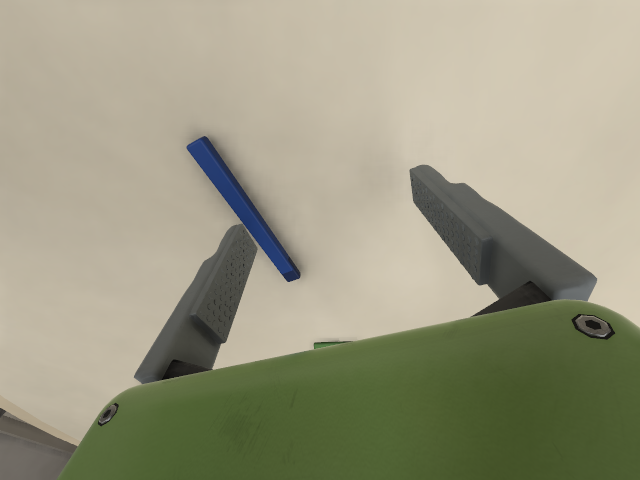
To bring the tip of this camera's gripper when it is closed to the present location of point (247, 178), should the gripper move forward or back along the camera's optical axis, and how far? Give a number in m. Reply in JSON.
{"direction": "forward", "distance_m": 0.022}

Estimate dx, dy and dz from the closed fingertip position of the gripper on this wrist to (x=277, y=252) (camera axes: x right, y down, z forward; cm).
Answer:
(-3.9, 2.7, 4.8)

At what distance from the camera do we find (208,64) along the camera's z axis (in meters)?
0.130

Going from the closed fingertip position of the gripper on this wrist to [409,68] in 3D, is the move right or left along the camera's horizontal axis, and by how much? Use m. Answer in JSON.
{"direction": "right", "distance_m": 0.047}

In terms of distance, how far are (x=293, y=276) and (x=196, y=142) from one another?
0.125m

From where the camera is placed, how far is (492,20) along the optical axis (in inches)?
4.76

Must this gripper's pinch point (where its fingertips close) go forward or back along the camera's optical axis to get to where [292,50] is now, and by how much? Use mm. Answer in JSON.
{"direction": "back", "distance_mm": 18}

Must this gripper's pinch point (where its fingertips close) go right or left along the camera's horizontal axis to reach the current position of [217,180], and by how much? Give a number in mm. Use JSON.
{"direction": "left", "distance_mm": 73}

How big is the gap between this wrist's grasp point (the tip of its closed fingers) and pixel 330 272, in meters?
0.088

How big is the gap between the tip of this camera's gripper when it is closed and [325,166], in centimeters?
3.9

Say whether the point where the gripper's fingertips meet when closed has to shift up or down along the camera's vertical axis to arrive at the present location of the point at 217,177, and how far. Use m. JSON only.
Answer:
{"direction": "up", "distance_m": 0.025}

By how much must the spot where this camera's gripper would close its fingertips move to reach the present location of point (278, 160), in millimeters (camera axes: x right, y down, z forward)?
(-32, -38, 15)

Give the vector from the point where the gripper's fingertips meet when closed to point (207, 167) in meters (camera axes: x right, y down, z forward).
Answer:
(-0.077, -0.031, 0.007)

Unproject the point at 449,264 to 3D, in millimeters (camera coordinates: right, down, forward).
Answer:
(119, 23, 215)

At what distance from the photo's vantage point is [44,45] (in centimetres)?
12.5

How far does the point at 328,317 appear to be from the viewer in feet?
0.844

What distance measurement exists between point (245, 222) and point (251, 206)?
1.3 centimetres

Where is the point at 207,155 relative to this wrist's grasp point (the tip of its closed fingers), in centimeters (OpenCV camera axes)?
(-7.5, -3.7, 0.3)

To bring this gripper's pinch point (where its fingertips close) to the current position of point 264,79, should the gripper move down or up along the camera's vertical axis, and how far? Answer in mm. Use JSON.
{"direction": "up", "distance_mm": 75}

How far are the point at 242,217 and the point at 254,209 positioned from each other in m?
0.011
